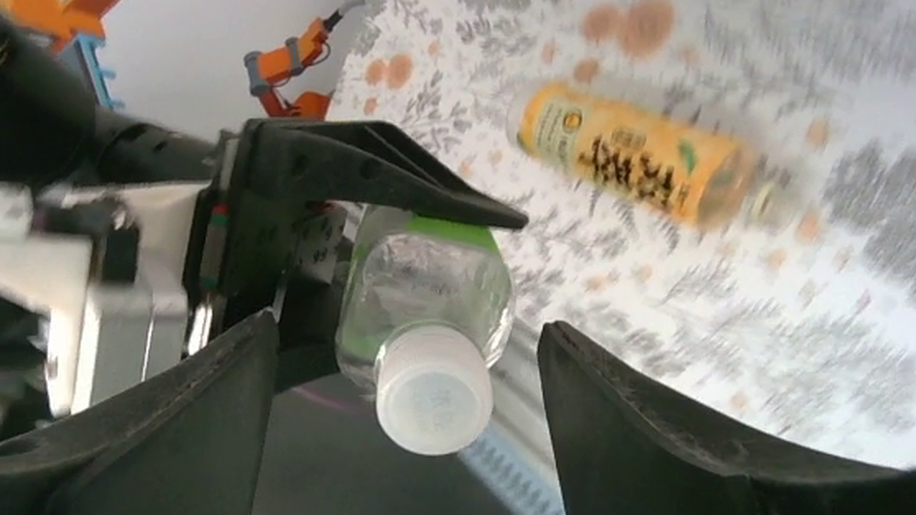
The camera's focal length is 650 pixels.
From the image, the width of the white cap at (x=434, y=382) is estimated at 3.1 centimeters.
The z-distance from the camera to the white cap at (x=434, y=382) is 17.3 centimeters.
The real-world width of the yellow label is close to 5.6 centimeters.
